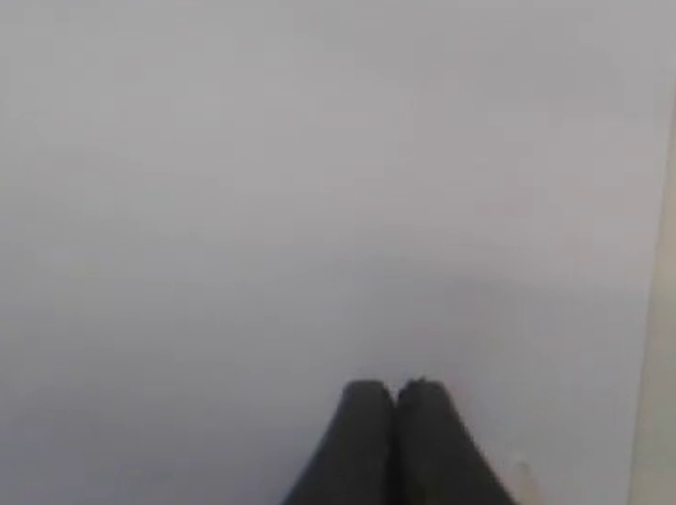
**Question:** Could you tell me how far to the left or right the paper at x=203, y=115 is from the fingers?
**Answer:** Left by 31 millimeters

**Question:** Teleop question: on the wrist feed, do I drive up or down to aim at the paper?
**Answer:** Up

**Question:** depth of the paper
**Answer:** 148 millimeters

